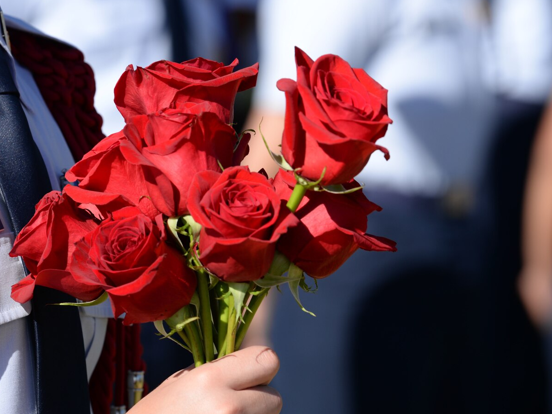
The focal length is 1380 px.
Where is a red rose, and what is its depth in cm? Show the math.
Location: (181, 87)
Edges: (114, 91), (254, 80)
Apparent size = sqrt((254 - 114)^2 + (91 - 80)^2) = 140 px
Actual size ≈ 10.4 cm
Distance from the camera = focal length * actual size / apparent size = 1380 * 10.4 / 140 = 102.5 cm
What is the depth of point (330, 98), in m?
0.981
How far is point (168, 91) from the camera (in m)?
1.017
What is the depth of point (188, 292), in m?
1.000
